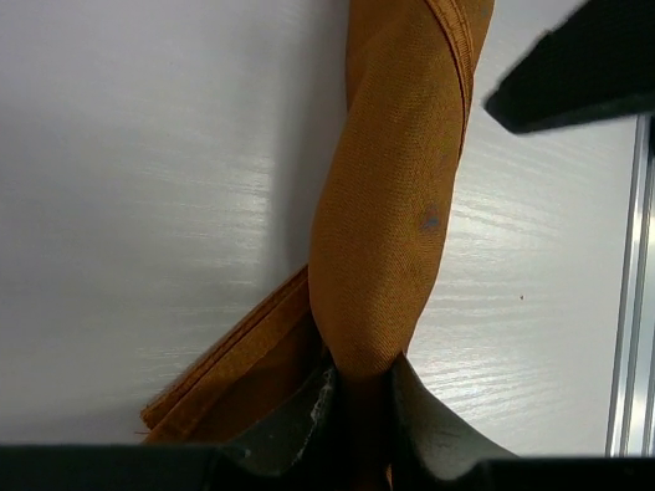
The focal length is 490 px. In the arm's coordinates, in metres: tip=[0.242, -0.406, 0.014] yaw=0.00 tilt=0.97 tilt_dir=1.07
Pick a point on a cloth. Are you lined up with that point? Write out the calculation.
Cloth: at (354, 305)
Spot straight below the gripper: (344, 356)
Gap right in the image ≈ -0.012 m, ignoring height (the point only appears right of the landing spot because of the viewpoint)
Gap up in the image ≈ 0.019 m
Image right, in the arm's axes = (cos(yaw), sin(yaw)) = (cos(0.00), sin(0.00)) = (1.000, 0.000)
Image up, in the arm's axes = (-sin(yaw), cos(yaw)) = (0.000, 1.000)
Move = gap right × image right + gap up × image up = -0.012 × (1.000, 0.000) + 0.019 × (0.000, 1.000) = (-0.012, 0.019) m
Goal = tip + move = (0.242, -0.406) + (-0.012, 0.019) = (0.230, -0.387) m
Distance to move = √((-0.012)² + 0.019²) = 0.022 m
Lined up (within 0.02 m)? 0.022 ≥ 0.02, so no
